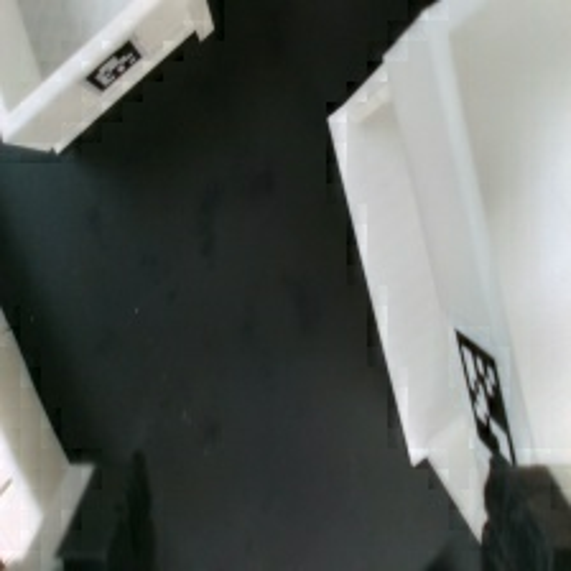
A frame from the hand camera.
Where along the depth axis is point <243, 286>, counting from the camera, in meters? 0.206
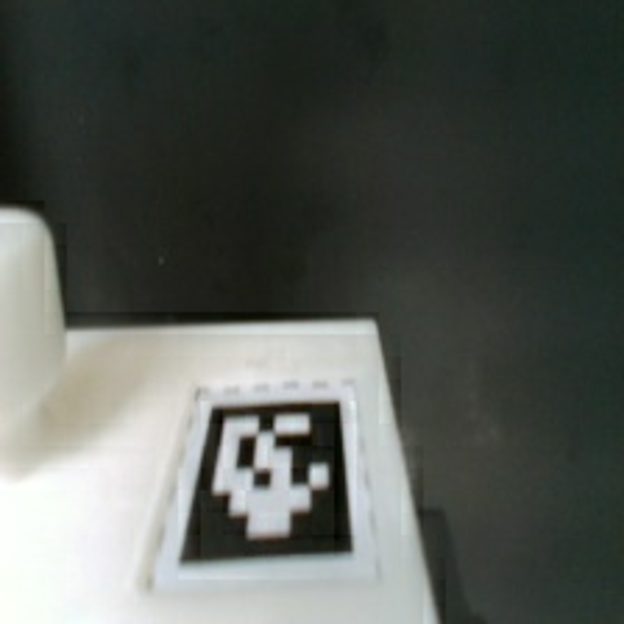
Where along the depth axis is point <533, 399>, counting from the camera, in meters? 0.146
